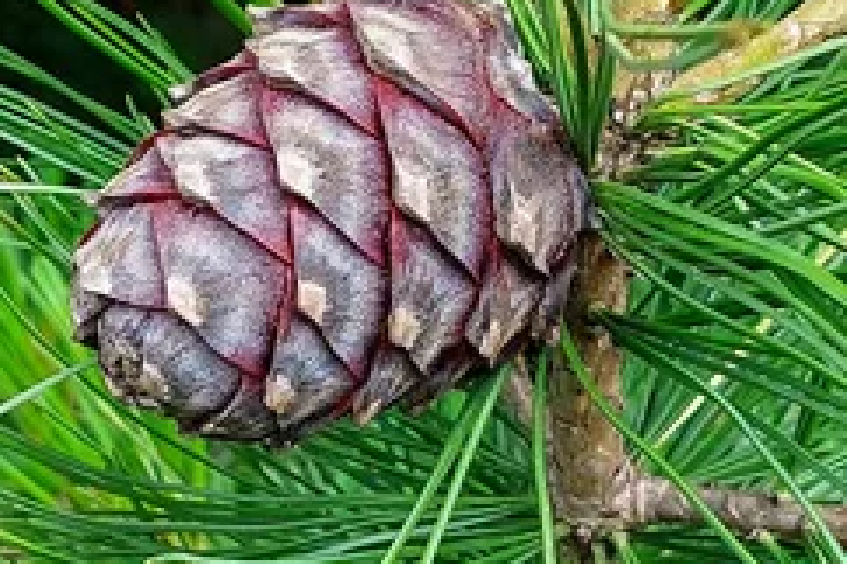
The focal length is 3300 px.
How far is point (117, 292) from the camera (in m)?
0.448
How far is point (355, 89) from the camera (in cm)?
44.9
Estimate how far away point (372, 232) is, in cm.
44.9
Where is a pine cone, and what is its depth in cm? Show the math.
Location: (334, 218)
Edges: (103, 366), (537, 92)
Size in the image = √((537 - 103)² + (366 - 92)²) = 513 px
True size ≈ 7.0 cm
Depth = focal length · true size / size in the image = 3300 · 7.0 / 513 = 45.0 cm
